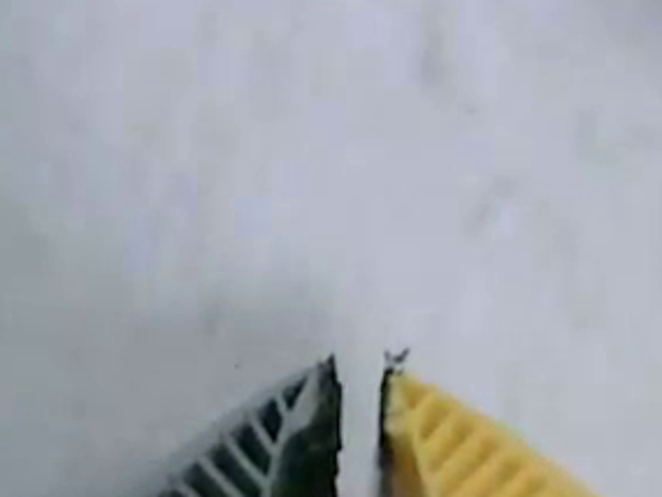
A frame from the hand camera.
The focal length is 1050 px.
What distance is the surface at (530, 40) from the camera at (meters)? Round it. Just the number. 0.17
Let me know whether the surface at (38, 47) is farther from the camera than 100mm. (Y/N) Y
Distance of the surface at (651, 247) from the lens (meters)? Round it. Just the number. 0.16
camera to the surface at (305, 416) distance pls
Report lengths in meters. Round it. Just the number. 0.12
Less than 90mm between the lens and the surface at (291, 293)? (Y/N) N
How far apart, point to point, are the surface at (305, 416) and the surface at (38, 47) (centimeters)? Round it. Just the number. 9
